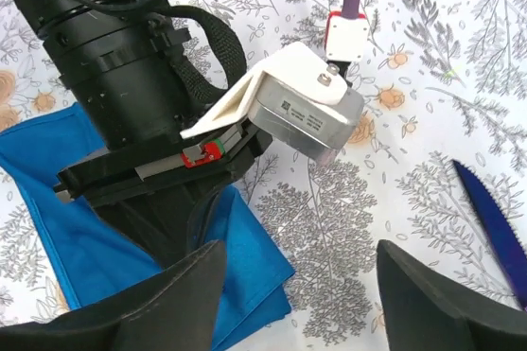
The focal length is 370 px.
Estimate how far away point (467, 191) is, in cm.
26.8
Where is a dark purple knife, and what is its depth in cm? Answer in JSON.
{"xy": [520, 272], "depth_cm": 24.6}
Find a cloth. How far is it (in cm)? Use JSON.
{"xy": [96, 263], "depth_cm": 27.8}
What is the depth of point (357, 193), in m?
0.28
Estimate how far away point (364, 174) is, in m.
0.28
